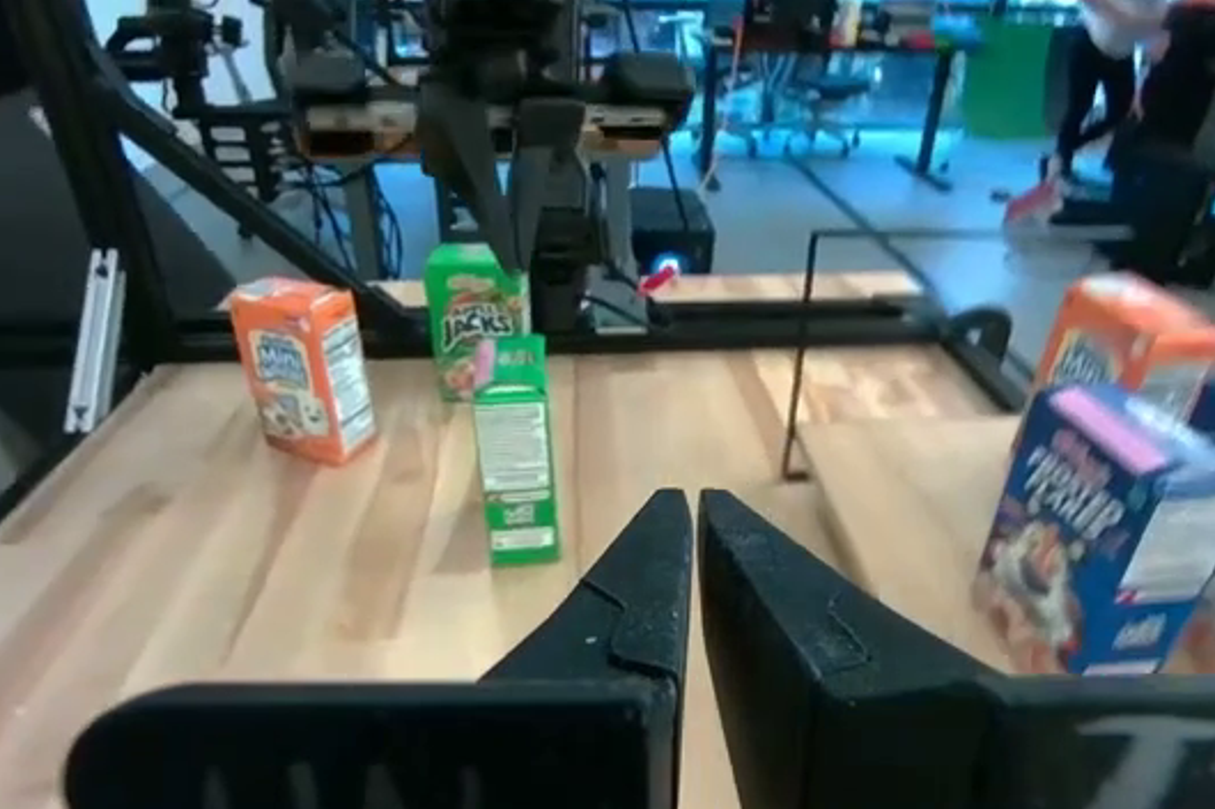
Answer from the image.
What would you say the width of the orange box at (297, 327) is? Roughly is fine. Say it as you would aloud.

eighty-two millimetres

Give the true size of the orange box at (297, 327) along its longest axis. Roughly is fine. Say it as you would aloud.

one hundred thirty-three millimetres

Pick the nearer of the blue cereal box at (1124, 506) and the orange box at (297, 327).

the blue cereal box

